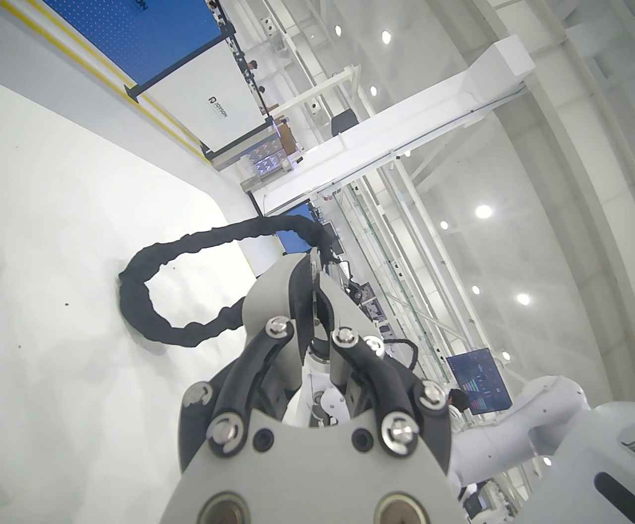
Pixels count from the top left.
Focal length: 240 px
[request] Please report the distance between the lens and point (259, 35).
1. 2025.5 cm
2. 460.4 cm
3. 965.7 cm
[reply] 2
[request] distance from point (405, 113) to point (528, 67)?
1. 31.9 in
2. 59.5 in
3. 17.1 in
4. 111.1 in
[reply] 2
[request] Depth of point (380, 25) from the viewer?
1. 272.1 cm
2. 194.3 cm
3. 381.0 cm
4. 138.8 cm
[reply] 3
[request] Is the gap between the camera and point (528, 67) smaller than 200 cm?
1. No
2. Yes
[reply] 1
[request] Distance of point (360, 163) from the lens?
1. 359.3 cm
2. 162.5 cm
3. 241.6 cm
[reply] 1
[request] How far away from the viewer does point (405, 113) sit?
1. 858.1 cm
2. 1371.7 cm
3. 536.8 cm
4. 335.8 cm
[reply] 4
